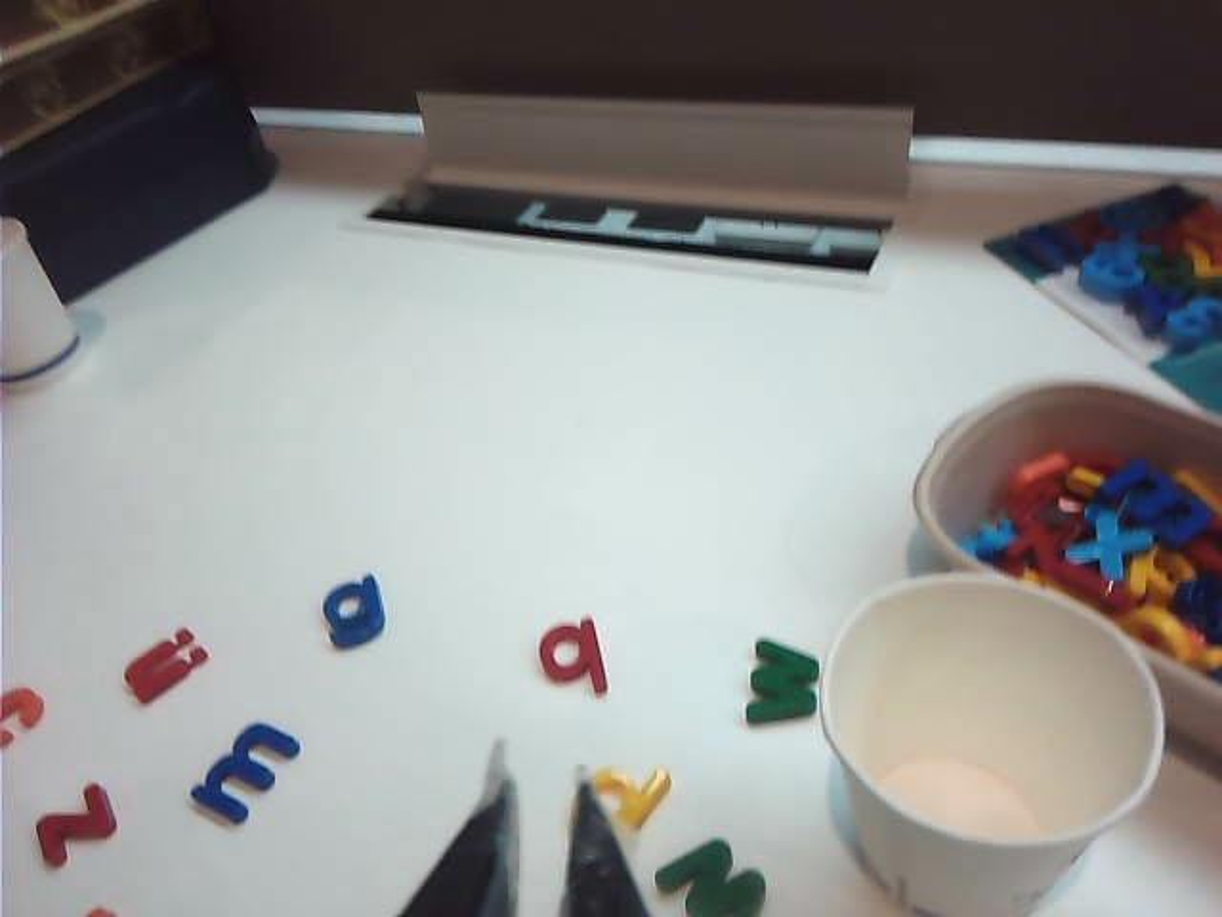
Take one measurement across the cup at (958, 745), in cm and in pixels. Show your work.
Actual span: about 7.2 cm
Opposite edges: (829, 745), (1163, 745)
Apparent span = 1163 - 829 = 334 px
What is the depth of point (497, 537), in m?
0.38
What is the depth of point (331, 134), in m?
0.78
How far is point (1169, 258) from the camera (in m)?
0.44
